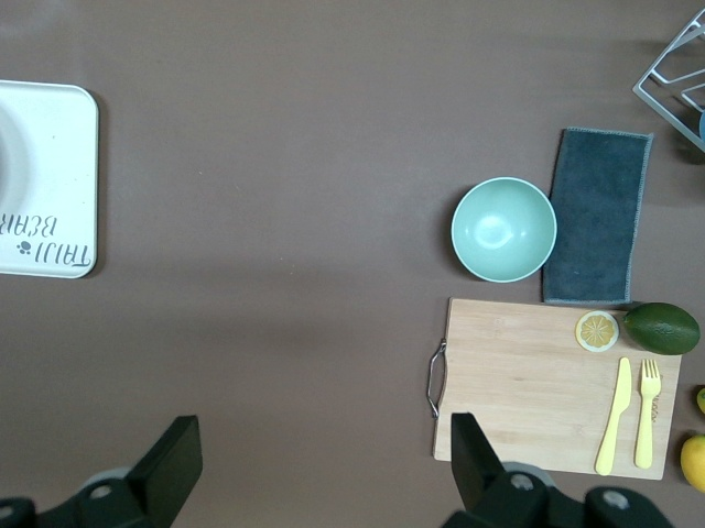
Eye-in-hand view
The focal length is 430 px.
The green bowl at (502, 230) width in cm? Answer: approximately 13 centimeters
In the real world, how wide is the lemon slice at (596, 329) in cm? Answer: approximately 6 centimeters
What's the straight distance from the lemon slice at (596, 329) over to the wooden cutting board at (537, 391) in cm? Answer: approximately 12 centimeters
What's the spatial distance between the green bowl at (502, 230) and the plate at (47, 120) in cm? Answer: approximately 64 centimeters
